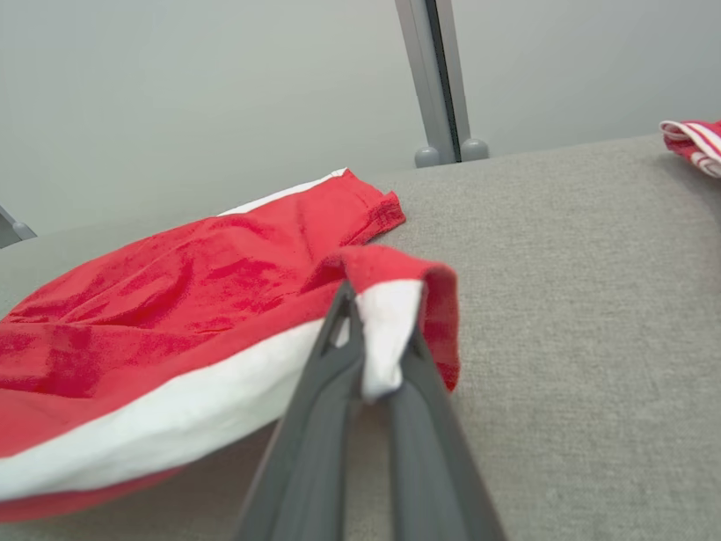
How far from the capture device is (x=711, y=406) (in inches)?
6.18

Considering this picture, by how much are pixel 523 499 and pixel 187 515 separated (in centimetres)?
14.2

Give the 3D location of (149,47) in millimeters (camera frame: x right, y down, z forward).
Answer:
(-318, -335, 646)

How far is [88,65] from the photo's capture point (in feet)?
2.264

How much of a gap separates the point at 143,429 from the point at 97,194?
3.113 ft

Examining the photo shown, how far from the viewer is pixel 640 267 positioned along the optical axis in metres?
0.215

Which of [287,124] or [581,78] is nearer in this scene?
[581,78]

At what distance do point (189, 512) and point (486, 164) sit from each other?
1.048ft

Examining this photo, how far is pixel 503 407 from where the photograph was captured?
18.2 cm

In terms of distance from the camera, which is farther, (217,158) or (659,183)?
(217,158)

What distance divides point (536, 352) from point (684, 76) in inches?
20.64

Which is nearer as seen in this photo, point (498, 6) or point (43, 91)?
point (498, 6)

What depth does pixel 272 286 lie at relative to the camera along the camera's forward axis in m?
0.271

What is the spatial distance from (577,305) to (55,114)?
2.997 feet

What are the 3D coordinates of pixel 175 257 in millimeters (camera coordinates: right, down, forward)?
(-130, -10, 306)

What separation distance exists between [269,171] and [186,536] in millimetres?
642

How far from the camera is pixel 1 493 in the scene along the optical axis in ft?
0.362

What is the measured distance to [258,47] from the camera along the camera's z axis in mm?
609

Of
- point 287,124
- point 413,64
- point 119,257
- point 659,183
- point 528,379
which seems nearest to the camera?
point 528,379

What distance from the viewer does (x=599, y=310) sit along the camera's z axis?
20.3 cm

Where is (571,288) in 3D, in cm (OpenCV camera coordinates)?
(10.8, 0.9, 21.9)

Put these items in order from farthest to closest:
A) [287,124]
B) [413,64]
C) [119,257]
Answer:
[287,124] > [413,64] > [119,257]

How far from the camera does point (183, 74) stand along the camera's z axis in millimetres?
664
